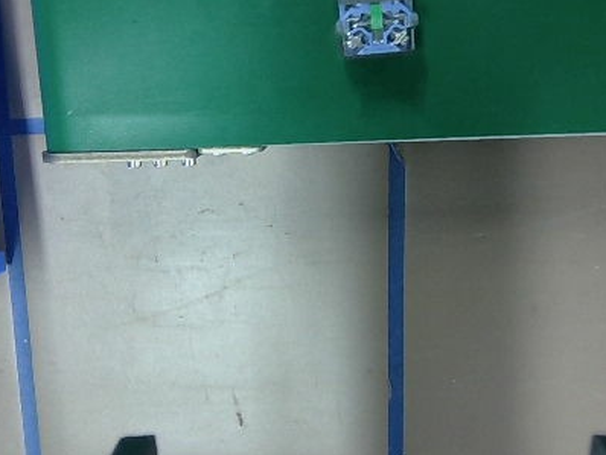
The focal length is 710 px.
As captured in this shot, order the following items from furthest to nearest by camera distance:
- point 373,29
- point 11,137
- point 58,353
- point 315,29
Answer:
point 58,353 > point 11,137 > point 315,29 > point 373,29

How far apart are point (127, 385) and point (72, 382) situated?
36mm

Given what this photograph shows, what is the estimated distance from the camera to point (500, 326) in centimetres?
44.7

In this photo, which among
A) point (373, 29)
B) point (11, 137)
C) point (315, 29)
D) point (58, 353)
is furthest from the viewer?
point (58, 353)

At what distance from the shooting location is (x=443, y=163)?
1.392 feet

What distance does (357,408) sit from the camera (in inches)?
18.23

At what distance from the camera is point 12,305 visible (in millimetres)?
456

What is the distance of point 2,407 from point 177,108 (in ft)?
0.823

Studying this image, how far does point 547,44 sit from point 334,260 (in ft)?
0.592

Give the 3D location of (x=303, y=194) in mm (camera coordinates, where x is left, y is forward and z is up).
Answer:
(-1, 432, 21)

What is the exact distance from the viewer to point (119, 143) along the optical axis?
0.358m

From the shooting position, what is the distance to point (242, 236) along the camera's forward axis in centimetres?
44.0

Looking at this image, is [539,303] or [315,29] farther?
[539,303]

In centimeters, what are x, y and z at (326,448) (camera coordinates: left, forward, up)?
(-1.6, 47.0, -14.5)

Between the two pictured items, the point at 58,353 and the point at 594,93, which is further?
the point at 58,353

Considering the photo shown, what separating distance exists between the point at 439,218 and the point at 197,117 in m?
0.165

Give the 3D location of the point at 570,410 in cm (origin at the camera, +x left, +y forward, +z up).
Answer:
(-17.3, 45.8, -11.8)

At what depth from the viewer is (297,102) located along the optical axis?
13.81 inches

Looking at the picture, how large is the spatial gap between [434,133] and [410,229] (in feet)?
0.317

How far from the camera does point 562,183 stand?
0.424 m

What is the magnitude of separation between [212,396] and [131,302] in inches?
3.18

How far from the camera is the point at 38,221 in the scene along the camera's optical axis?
44.3cm
